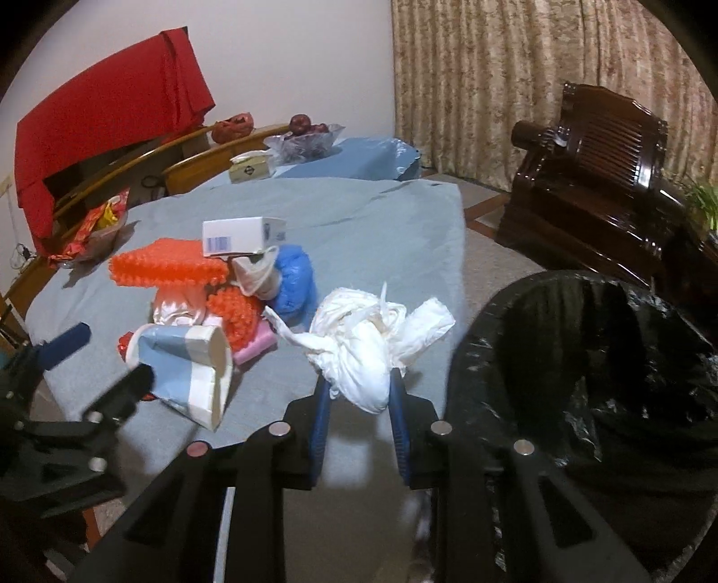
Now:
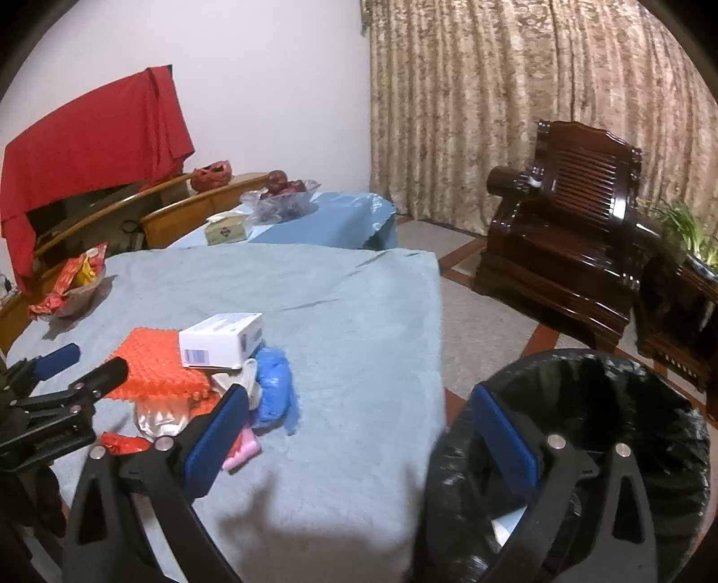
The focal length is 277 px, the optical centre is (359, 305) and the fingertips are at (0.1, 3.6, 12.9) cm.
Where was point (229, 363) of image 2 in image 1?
[251, 247]
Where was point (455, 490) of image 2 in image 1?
[480, 377]
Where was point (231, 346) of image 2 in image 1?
[254, 228]
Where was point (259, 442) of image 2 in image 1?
[276, 338]
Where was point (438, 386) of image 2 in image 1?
[460, 286]
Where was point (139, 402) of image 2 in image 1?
[156, 295]
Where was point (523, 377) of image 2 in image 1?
[546, 287]
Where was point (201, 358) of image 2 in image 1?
[223, 246]
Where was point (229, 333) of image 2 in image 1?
[252, 219]
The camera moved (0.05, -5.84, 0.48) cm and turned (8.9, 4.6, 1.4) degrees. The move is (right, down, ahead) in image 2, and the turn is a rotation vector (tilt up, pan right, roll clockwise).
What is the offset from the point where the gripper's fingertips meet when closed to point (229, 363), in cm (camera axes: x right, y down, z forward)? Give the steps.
Same point in image 1: (251, 247)
Lens distortion: too large to triangulate
Depth ≈ 19.9 cm
Right of the camera ≈ -10.3 cm
Down from the camera ≈ 4.5 cm
Offset = (right, down, depth) − fingertips = (-10.3, 4.5, 19.9) − (0.1, 3.6, 12.9) = (-10.4, 0.9, 7.0) cm
Would closing now pinch that exact spot? no
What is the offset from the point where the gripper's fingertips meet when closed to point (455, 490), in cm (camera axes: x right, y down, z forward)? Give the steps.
Same point in image 1: (480, 377)
Lens distortion: too large to triangulate
Depth ≈ 14.8 cm
Right of the camera ≈ 6.5 cm
Down from the camera ≈ 12.5 cm
Offset = (right, down, depth) − fingertips = (6.5, 12.5, 14.8) − (0.1, 3.6, 12.9) = (6.4, 8.9, 1.9) cm
Would closing now pinch that exact spot? no
